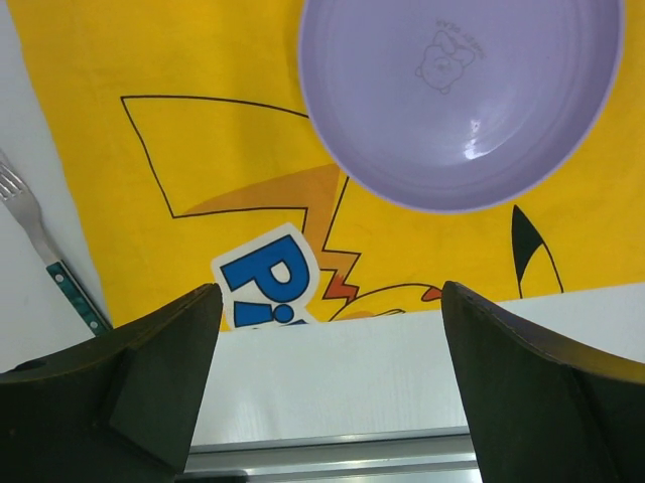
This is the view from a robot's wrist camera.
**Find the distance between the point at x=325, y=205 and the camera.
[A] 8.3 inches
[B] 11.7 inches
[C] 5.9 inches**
B

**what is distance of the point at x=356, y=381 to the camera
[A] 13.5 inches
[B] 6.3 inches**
A

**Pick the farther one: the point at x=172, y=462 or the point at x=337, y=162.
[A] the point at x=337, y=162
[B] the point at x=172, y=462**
A

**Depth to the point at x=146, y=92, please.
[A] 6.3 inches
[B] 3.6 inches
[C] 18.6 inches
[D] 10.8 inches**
D

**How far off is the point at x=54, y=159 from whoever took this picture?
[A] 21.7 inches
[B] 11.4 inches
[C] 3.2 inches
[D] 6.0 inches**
B

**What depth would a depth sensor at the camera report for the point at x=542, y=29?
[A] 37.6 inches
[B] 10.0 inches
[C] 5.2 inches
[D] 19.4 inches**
B

